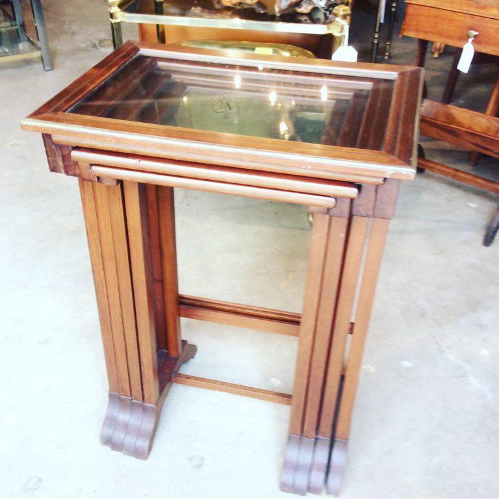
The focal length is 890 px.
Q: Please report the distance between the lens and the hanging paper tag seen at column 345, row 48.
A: In this image, the depth of the hanging paper tag seen at column 345, row 48 is roughly 1.58 metres.
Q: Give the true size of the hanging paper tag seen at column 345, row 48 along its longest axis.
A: The longest visible dimension of the hanging paper tag seen at column 345, row 48 is 0.07 metres.
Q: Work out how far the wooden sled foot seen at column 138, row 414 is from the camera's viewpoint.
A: Relative to the camera, the wooden sled foot seen at column 138, row 414 sits at a depth of 1.54 metres.
